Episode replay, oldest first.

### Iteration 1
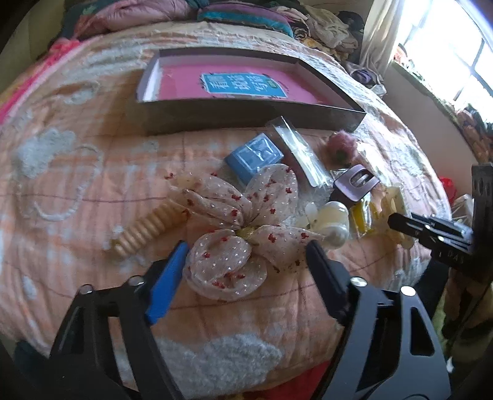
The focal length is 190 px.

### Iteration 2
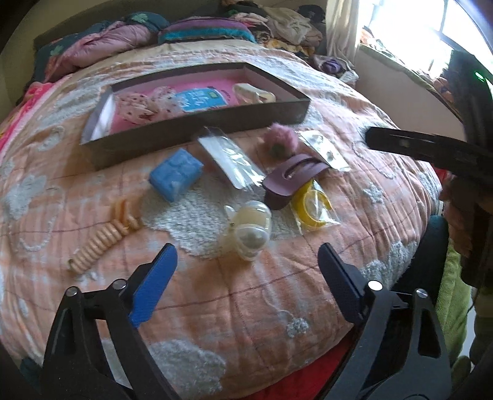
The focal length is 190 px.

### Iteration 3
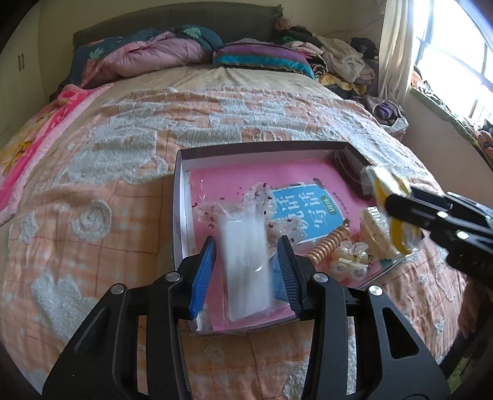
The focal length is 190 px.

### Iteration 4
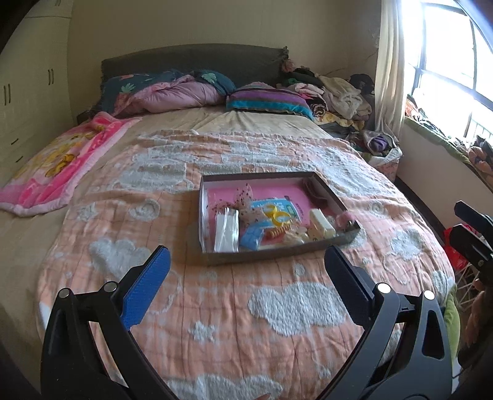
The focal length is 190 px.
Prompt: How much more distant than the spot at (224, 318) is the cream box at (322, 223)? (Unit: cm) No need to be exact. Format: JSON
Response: {"answer_cm": 10}

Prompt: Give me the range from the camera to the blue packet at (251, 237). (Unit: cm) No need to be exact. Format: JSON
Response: {"answer_cm": 31}

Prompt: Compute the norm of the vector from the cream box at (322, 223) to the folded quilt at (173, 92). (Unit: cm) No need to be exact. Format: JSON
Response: {"answer_cm": 126}

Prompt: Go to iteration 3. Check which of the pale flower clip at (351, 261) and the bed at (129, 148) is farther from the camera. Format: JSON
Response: {"answer": "bed"}

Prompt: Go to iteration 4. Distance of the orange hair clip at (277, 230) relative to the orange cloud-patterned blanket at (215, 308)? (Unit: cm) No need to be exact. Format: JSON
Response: {"answer_cm": 18}

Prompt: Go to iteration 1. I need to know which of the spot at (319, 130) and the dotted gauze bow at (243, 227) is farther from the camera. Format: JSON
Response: {"answer": "spot at (319, 130)"}

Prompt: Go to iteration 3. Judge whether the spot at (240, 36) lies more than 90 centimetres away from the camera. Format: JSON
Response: {"answer": true}

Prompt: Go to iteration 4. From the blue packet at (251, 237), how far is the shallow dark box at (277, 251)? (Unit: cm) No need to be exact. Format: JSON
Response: {"answer_cm": 5}

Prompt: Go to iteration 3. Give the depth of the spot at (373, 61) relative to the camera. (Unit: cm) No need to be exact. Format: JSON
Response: {"answer_cm": 117}

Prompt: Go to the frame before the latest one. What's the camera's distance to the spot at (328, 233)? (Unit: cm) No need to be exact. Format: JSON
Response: {"answer_cm": 21}

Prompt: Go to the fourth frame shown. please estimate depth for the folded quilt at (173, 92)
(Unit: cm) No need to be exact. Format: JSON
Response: {"answer_cm": 110}

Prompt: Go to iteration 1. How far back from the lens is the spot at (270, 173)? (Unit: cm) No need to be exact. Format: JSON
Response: {"answer_cm": 14}

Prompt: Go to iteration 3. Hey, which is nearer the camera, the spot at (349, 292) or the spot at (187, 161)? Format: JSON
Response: {"answer": "spot at (349, 292)"}

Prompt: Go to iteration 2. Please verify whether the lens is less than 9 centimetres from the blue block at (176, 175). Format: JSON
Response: {"answer": false}

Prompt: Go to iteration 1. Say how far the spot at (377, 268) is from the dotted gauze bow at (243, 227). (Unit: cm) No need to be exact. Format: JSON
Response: {"answer_cm": 15}

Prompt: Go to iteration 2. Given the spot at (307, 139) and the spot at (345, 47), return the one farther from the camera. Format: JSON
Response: {"answer": "spot at (345, 47)"}

